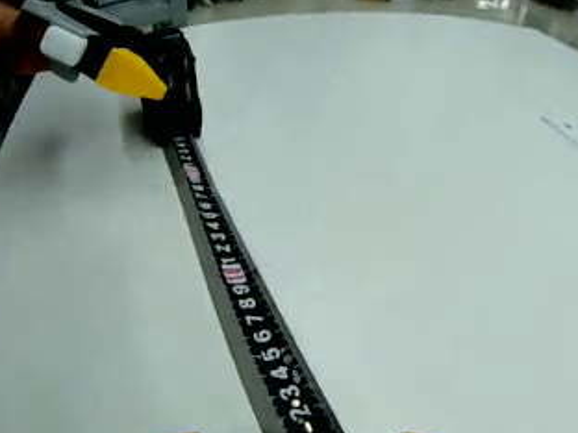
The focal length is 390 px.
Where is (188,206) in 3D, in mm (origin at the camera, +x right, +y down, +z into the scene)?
(-66, -7, 252)

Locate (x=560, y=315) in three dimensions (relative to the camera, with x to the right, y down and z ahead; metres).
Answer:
(0.156, 0.055, 0.182)

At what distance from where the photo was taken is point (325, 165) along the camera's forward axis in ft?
0.954

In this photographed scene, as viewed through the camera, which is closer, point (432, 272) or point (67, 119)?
point (432, 272)

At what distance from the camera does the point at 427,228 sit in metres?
0.233

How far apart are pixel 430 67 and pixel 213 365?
1.506 feet

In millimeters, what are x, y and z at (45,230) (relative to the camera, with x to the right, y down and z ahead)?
(-173, 7, 240)

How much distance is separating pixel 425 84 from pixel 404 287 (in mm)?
312

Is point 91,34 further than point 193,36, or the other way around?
point 193,36

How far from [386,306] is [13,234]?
25.9cm

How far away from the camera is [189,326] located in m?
0.185

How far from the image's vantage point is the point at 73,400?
0.491ft

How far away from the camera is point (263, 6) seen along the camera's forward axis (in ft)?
11.507

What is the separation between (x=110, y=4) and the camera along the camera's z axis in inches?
45.52

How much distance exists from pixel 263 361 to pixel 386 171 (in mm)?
175

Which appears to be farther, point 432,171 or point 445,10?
point 445,10

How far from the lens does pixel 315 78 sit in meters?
0.427

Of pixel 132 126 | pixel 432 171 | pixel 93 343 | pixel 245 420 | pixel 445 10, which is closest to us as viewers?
pixel 245 420

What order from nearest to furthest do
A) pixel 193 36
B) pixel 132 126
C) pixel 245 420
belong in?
pixel 245 420 < pixel 132 126 < pixel 193 36

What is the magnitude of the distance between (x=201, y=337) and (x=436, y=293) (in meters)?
0.124

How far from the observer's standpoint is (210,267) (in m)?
0.210

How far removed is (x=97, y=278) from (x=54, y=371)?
6.2 cm

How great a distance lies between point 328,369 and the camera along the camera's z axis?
168 millimetres
